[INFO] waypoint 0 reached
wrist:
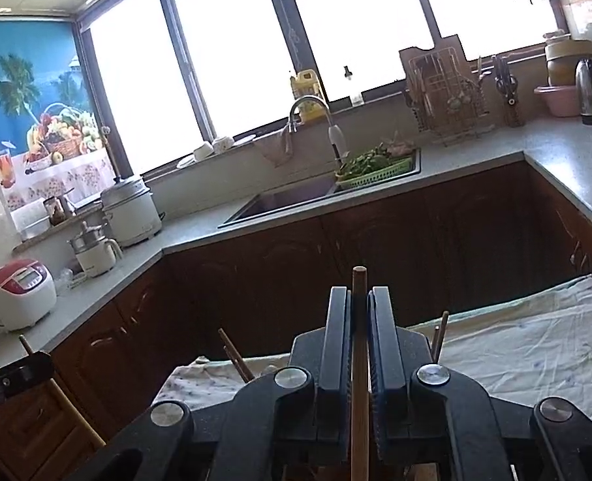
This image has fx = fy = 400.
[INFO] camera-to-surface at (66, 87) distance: 203 cm.
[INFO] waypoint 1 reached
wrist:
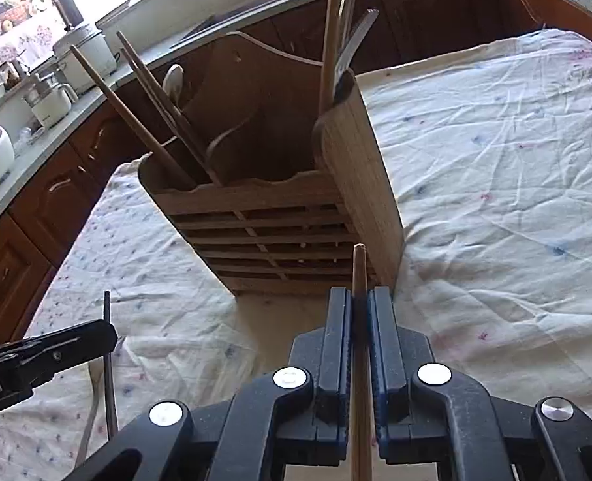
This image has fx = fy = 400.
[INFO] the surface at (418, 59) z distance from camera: 115 cm.
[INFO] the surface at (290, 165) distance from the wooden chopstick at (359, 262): 14 cm.
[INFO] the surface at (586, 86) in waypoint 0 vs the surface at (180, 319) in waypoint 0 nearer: The surface at (586, 86) in waypoint 0.
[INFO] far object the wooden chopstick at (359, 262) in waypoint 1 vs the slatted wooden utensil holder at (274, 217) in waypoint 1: The slatted wooden utensil holder.
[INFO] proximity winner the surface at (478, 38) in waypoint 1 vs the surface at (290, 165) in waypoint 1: The surface at (290, 165) in waypoint 1.
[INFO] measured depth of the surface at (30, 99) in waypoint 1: 131 cm.
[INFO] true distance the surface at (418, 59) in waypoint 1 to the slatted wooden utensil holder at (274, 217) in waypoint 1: 115 cm.
